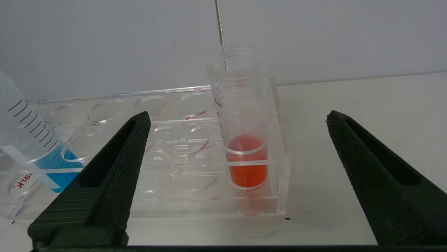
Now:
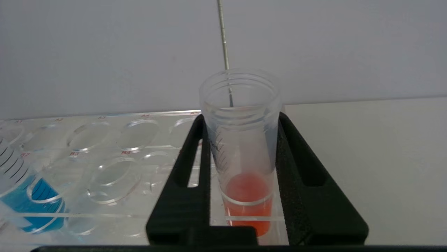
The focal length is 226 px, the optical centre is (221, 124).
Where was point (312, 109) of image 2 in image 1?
[303, 82]
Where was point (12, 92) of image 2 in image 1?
[34, 74]
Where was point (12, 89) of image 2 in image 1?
[34, 71]
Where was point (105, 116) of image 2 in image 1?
[118, 95]
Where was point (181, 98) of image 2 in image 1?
[186, 76]
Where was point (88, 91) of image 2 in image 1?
[103, 71]
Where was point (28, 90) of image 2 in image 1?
[48, 72]
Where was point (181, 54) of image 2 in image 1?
[185, 34]
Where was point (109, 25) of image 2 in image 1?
[121, 10]
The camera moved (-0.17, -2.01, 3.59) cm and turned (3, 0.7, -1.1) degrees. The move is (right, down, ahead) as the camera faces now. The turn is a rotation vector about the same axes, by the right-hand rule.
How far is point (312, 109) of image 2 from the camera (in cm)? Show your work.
Match in image 1: (303, 82)
Lens distortion: small
Corrected for the turn = (303, 82) rotated by (-3, -0.7, 1.1) degrees = (300, 96)
Parallax in y = 96 - 109 = -13 px
Pixels from centre = 96 - 124 = -28 px
Depth = (focal length * move down - pixels from centre * move ahead) / parallax = (226 * (-2.01) - (-28) * 3.59) / (-13) = (-454.26 - (-100.52)) / (-13) = -353.74 / (-13) = 27.2 cm
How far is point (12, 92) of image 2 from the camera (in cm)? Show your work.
Match in image 1: (34, 74)
Lens distortion: small
Corrected for the turn = (34, 74) rotated by (-3, -0.7, 1.1) degrees = (32, 82)
Parallax in x = 32 - 12 = 20 px
Pixels from centre = 32 - 221 = -189 px
Depth = (focal length * move right - pixels from centre * move ahead) / parallax = (226 * (-0.17) - (-189) * 3.59) / 20 = (-38.42 - (-678.51)) / 20 = 640.09 / 20 = 32.0 cm
